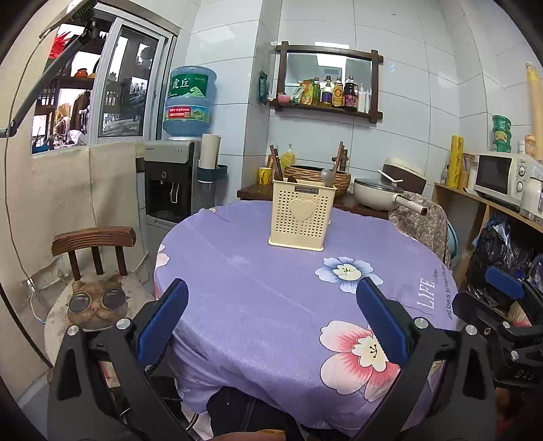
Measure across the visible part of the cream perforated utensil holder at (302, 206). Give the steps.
Physical size: about 13.2 cm
Opposite edges: (272, 210), (329, 218)
Apparent size = sqrt((329 - 272)^2 + (218 - 210)^2) = 58 px
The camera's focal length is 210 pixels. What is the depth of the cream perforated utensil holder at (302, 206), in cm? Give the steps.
Depth = focal length * physical size / apparent size = 210 * 13.2 / 58 = 47.8 cm
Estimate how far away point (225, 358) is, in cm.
20.1
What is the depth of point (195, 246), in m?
0.446
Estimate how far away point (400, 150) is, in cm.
119.9
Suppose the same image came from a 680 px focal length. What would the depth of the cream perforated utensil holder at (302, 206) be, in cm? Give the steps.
Depth = focal length * physical size / apparent size = 680 * 13.2 / 58 = 154.8 cm
